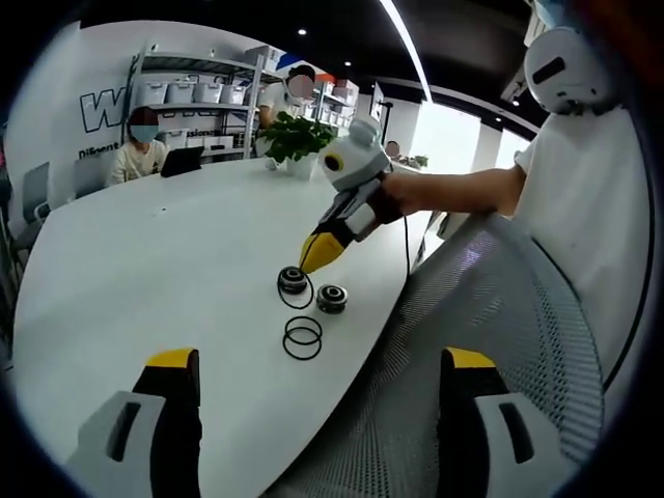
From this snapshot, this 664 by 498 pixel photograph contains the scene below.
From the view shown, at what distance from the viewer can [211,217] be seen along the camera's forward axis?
47.5cm

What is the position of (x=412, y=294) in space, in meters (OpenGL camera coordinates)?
(0.145, -0.072, -0.354)

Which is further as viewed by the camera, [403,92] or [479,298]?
[403,92]

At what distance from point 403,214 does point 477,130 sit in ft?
20.11

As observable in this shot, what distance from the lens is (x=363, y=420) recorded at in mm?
169

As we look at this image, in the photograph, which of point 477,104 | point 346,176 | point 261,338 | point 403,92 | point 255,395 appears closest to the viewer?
point 255,395

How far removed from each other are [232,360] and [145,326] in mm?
128

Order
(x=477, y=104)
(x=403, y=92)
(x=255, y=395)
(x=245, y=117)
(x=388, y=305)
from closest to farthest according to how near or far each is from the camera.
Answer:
(x=255, y=395) < (x=388, y=305) < (x=245, y=117) < (x=477, y=104) < (x=403, y=92)

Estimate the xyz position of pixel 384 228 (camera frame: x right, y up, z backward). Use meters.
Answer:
(0.152, 0.064, -0.580)

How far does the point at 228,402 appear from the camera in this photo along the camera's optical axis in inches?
6.09

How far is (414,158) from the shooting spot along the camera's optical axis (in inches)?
162.43

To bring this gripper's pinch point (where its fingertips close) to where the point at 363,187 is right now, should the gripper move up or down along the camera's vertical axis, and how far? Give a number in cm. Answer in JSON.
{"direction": "up", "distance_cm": 13.7}

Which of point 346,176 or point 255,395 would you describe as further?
point 346,176

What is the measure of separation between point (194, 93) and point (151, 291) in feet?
7.85

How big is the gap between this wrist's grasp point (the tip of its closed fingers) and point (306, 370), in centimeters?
11.4

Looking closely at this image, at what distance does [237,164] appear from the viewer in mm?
1101

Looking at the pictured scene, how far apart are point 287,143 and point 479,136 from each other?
227.98 inches

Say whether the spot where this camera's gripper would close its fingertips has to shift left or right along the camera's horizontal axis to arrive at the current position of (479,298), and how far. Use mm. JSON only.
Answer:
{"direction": "right", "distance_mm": 155}

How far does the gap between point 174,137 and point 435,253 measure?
2.51 meters

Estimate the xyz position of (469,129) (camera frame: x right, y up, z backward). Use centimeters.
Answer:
(364.6, 318.2, -413.4)

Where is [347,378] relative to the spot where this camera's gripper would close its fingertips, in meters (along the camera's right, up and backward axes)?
(0.016, -0.074, -0.089)

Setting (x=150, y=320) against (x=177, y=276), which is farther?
(x=177, y=276)

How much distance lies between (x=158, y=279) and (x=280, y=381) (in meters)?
0.24

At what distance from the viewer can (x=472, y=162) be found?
14.457 ft

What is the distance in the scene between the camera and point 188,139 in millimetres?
1881

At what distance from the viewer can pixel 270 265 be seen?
35.6 centimetres

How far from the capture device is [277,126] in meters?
0.85
